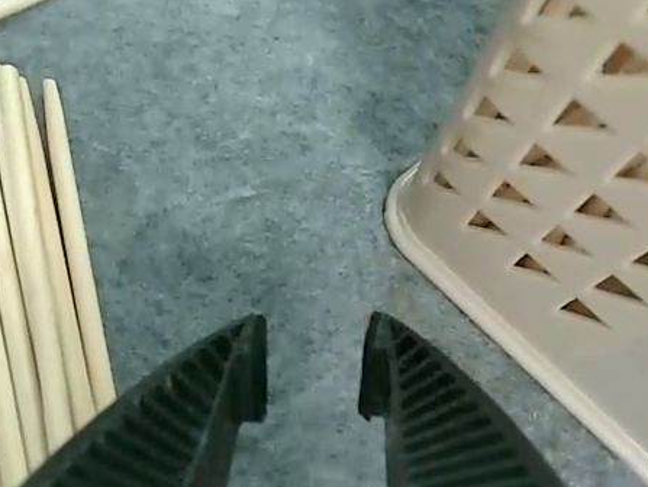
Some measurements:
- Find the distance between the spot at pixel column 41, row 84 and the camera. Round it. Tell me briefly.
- Somewhere near 20 centimeters.
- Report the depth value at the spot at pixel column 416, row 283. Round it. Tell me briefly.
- Roughly 19 centimeters from the viewpoint.
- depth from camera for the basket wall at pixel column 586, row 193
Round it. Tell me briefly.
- Maybe 14 centimeters.
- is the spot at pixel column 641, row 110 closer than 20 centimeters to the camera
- yep
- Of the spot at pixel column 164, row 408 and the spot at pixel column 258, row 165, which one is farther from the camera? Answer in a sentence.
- The spot at pixel column 258, row 165 is deeper.
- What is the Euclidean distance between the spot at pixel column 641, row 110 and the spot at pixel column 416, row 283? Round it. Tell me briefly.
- Straight line: 9 centimeters.
